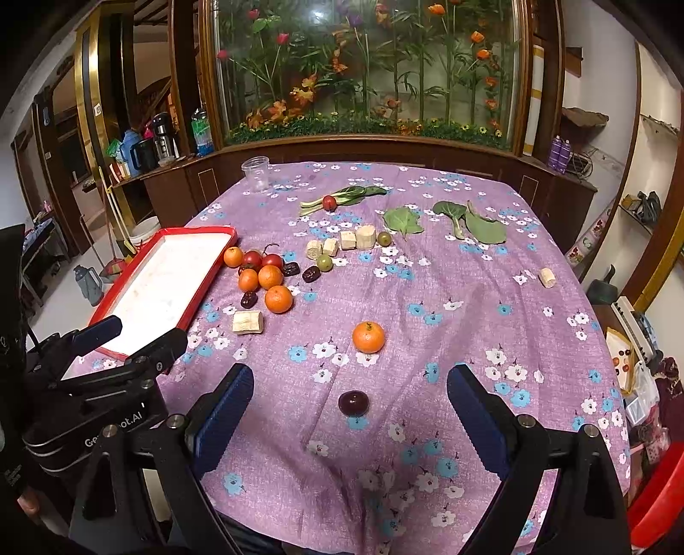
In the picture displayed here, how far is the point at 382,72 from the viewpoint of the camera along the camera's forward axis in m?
1.042

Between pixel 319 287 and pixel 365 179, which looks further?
pixel 365 179

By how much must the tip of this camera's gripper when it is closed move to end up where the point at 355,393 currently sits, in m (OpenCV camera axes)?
(0.005, 0.057, 0.106)

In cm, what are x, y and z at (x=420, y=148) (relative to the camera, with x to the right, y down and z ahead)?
(39.0, -79.7, 124.7)

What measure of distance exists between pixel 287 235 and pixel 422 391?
363 mm

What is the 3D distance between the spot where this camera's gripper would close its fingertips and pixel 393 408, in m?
0.125

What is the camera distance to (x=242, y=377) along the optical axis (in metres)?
0.099

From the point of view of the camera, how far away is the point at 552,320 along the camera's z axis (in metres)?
0.307

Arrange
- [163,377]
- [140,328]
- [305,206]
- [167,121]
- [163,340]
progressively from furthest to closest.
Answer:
1. [167,121]
2. [305,206]
3. [140,328]
4. [163,377]
5. [163,340]

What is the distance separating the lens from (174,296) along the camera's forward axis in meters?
0.358

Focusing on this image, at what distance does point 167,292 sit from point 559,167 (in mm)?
1829

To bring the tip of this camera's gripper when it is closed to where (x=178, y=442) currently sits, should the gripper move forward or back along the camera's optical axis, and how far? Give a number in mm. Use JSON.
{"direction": "back", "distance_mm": 71}

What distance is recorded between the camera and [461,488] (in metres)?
0.174

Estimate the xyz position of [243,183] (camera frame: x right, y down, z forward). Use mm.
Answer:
(-317, -332, 696)

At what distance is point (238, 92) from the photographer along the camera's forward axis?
1139mm

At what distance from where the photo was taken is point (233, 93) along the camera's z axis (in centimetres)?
113.7

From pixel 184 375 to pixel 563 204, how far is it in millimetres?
1863

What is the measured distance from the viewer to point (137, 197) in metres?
1.580

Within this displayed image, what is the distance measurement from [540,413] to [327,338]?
10.66 inches

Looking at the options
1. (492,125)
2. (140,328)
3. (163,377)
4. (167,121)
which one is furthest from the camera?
(167,121)

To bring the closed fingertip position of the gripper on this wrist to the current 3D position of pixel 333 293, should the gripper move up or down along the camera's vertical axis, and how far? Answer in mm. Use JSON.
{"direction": "up", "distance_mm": 38}

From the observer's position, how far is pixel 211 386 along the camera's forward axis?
0.256 m

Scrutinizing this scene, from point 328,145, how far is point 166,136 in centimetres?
124.3

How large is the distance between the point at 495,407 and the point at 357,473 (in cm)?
16.1

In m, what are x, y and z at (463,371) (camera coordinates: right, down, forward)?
(0.046, 0.031, 0.096)
